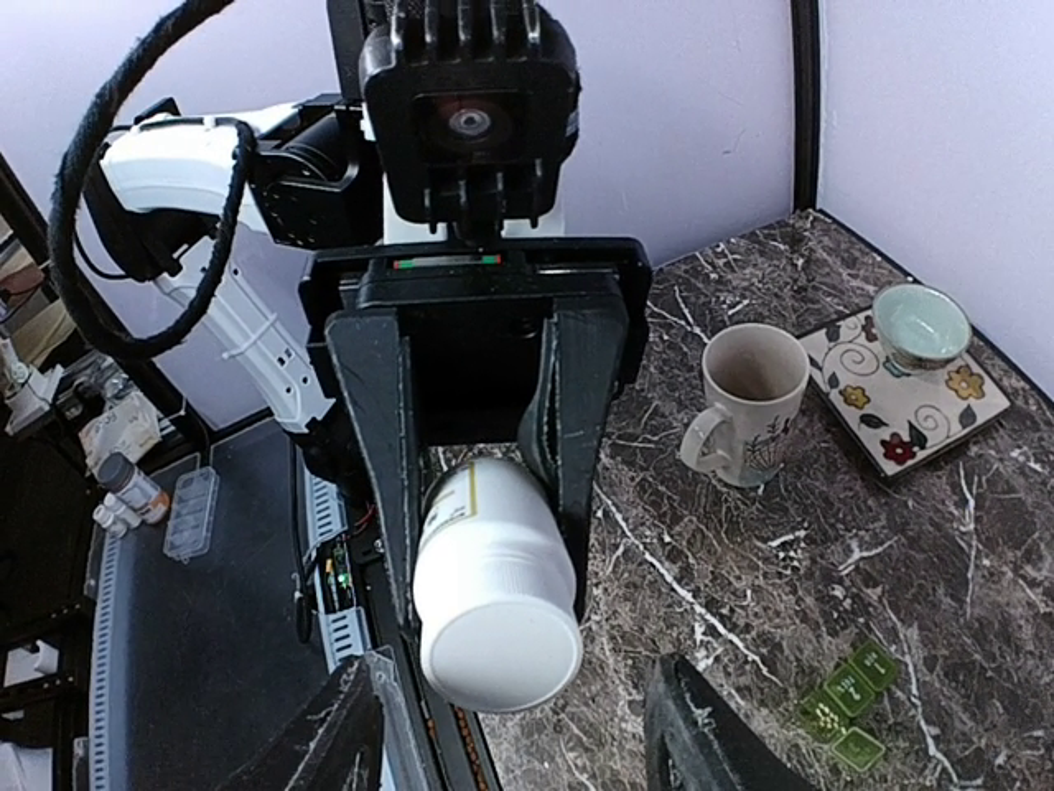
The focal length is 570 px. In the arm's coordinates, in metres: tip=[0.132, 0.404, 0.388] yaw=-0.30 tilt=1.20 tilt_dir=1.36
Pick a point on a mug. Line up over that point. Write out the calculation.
Mug: at (755, 363)
Going straight down, the gripper lands at: (513, 683)
Error right in the picture ≈ 0.157 m
Error up in the picture ≈ 0.315 m
Picture right, in the arm's axes = (cos(yaw), sin(yaw)) = (cos(-0.30), sin(-0.30)) = (0.955, -0.296)
Picture up, in the arm's axes = (-sin(yaw), cos(yaw)) = (0.296, 0.955)
Move = error right × picture right + error up × picture up = 0.157 × (0.955, -0.296) + 0.315 × (0.296, 0.955) = (0.243, 0.254) m
New position = tip + move = (0.132, 0.404) + (0.243, 0.254) = (0.375, 0.658) m
Distance to move = √(0.243² + 0.254²) = 0.352 m
Already lined up (within 0.02 m)? 0.352 ≥ 0.02, so no
